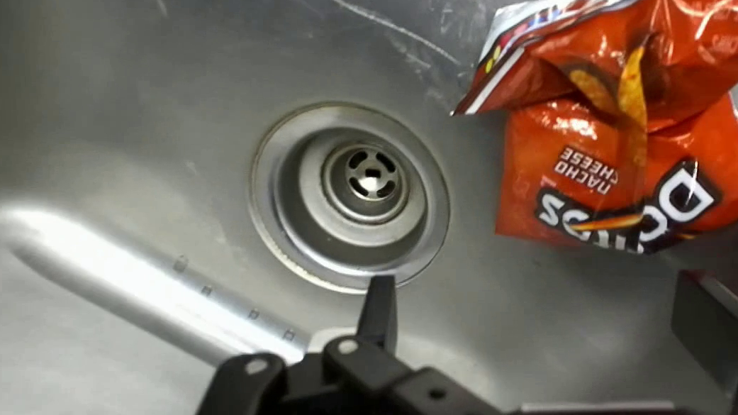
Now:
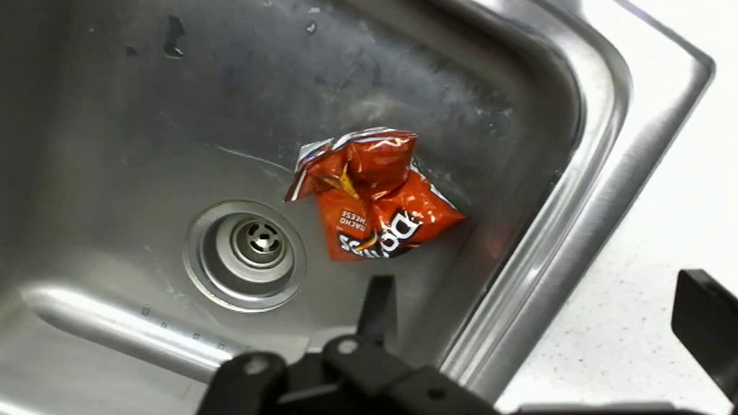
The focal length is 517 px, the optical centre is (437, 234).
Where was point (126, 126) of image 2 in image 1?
out of view
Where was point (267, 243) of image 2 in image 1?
[376, 185]
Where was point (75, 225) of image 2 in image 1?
[76, 112]
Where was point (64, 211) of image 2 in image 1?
[59, 84]
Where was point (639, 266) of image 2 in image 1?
out of view
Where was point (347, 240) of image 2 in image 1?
[559, 207]
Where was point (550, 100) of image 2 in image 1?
out of view
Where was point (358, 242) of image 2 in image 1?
[587, 214]
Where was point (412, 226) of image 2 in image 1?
[703, 200]
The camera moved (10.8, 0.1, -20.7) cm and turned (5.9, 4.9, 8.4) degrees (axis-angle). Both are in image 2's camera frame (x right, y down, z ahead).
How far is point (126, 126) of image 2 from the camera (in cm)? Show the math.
In image 1: out of view, so can't triangulate
Depth by eye ≈ 44.3 cm
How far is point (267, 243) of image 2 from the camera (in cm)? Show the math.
In image 1: (376, 185)
Lens distortion: small
Corrected for the turn = (376, 185) rotated by (-5.9, -4.9, -8.4) degrees = (328, 251)
Shift in x = 328 - 267 = 61 px
Pixels from centre = 328 - 437 = -109 px
Depth = (focal length · move right - pixels from centre · move ahead) / shift = (517 · 10.8 - (-109) · (-20.7)) / 61 = (5583.6 - 2256.3) / 61 = 3327.3 / 61 = 54.5 cm
